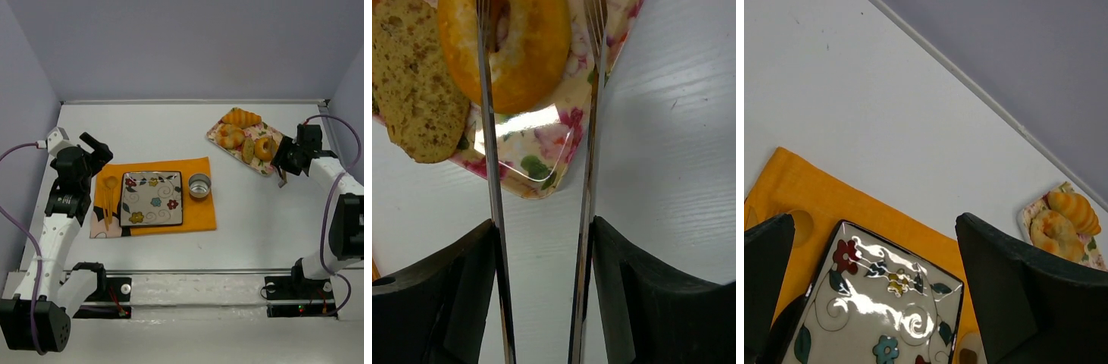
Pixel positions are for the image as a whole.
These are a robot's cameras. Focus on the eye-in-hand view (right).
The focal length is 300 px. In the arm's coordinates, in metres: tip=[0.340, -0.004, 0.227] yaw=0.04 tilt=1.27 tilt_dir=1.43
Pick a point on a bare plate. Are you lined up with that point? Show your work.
Bare plate: pixel (877, 311)
Spot straight below the gripper: (783, 256)
Error right in the image ≈ 0.115 m
Error up in the image ≈ -0.059 m
Image right, in the arm's axes = (cos(yaw), sin(yaw)) = (cos(0.04), sin(0.04)) = (0.999, 0.040)
Image up, in the arm's axes = (-sin(yaw), cos(yaw)) = (-0.040, 0.999)
Move = error right × image right + error up × image up = 0.115 × (0.999, 0.040) + (-0.059) × (-0.040, 0.999) = (0.117, -0.054) m
Goal = tip + move = (0.340, -0.004) + (0.117, -0.054) = (0.457, -0.058) m
Distance to move = √(0.117² + (-0.054)²) = 0.129 m
Lined up (within 0.02 m)? 0.129 ≥ 0.02, so no
